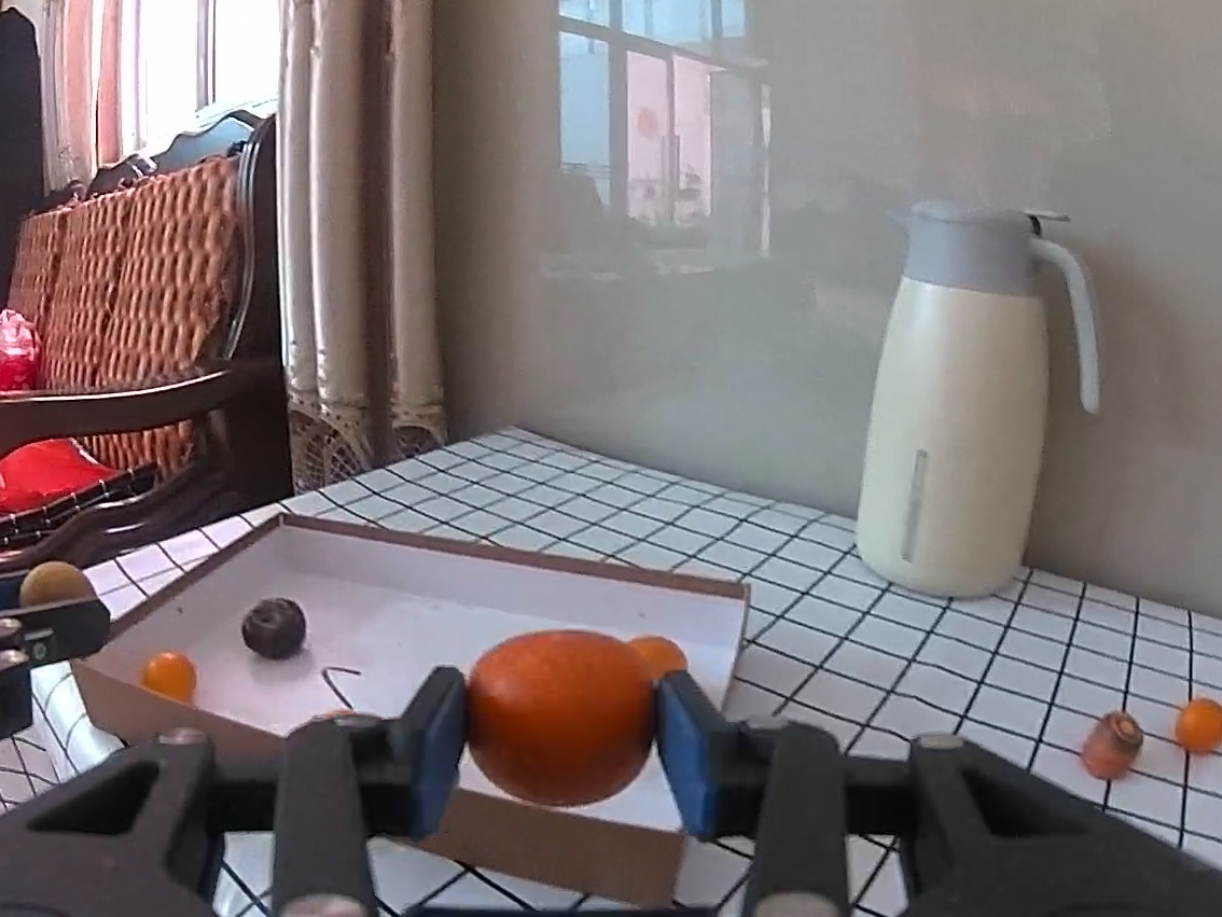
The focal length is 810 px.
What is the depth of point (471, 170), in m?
0.873
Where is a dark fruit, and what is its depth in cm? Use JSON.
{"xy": [274, 628], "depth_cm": 45.6}
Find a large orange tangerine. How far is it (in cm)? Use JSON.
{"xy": [561, 706], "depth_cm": 12.6}
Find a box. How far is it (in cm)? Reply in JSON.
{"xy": [394, 609], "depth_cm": 52.3}
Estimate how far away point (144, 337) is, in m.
1.139
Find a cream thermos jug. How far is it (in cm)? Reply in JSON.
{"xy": [962, 380], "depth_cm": 48.3}
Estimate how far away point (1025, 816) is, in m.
0.072
